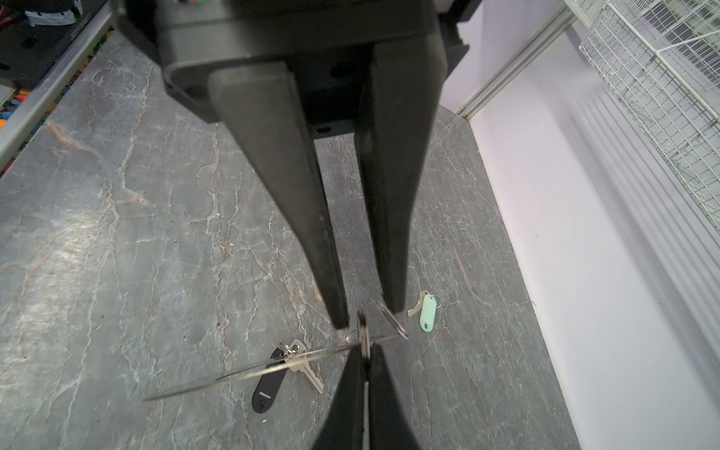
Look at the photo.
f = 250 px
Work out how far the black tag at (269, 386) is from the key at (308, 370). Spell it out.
Four centimetres.
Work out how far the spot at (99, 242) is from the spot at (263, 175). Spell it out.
Twenty-four centimetres.
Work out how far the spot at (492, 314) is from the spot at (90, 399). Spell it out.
Forty-eight centimetres.
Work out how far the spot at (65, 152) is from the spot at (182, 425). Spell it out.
Twenty-four centimetres.
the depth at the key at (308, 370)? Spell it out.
Twenty-five centimetres.
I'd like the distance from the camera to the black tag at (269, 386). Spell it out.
Twenty-two centimetres.
